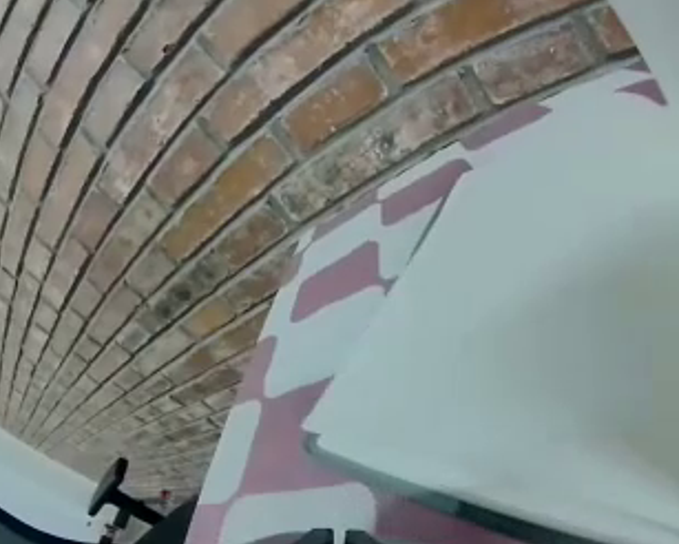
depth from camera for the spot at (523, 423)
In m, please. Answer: around 0.093 m
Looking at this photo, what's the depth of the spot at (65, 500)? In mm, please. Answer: around 1262 mm
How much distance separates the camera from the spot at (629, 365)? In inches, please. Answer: around 3.3 in
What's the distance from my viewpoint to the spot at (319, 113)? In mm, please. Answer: around 339 mm
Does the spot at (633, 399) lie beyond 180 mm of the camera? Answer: no
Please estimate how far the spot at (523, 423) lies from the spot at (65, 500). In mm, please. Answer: around 2313 mm
